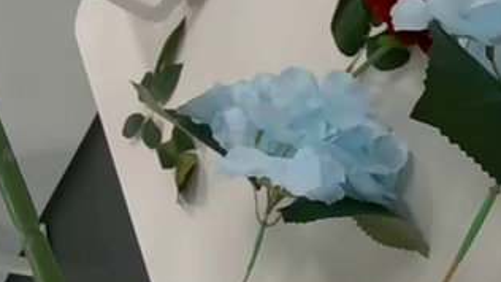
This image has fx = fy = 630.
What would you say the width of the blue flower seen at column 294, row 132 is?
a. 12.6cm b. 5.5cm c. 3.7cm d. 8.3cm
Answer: a. 12.6cm
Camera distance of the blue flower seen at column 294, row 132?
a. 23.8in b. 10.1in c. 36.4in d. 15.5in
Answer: d. 15.5in
